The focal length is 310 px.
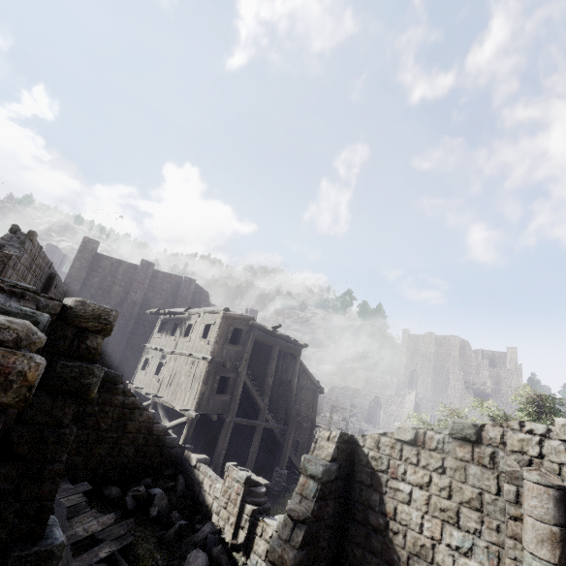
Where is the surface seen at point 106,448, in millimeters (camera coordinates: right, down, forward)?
(-7269, 6851, 13037)

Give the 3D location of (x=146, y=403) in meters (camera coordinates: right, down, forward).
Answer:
(-8.59, 7.70, 19.94)

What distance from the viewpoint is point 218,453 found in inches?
662

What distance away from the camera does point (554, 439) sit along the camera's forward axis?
6.46 meters

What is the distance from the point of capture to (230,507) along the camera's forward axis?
11517 millimetres

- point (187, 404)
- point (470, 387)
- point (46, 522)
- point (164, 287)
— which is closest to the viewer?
point (46, 522)

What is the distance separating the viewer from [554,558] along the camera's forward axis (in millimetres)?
5471

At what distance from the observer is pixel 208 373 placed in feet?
55.9

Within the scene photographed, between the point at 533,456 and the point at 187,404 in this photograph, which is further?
the point at 187,404

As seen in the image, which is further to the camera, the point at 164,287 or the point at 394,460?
the point at 164,287

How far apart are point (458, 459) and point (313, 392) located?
18.9 metres

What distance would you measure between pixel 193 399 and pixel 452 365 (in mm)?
56727

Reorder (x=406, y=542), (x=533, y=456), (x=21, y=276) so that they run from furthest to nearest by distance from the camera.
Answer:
(x=21, y=276) → (x=406, y=542) → (x=533, y=456)

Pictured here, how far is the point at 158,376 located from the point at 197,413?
5.81m

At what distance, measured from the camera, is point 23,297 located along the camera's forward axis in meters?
4.28

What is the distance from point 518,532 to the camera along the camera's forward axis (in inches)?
241

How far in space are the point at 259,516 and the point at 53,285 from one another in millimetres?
16735

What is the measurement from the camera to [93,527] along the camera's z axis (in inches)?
379

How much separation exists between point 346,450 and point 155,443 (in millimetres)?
9609

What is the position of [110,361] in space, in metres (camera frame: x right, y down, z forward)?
(-15.10, 6.95, 27.83)

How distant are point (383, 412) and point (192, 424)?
35.0 meters

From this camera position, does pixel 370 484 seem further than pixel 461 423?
Yes

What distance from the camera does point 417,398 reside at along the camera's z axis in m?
56.0
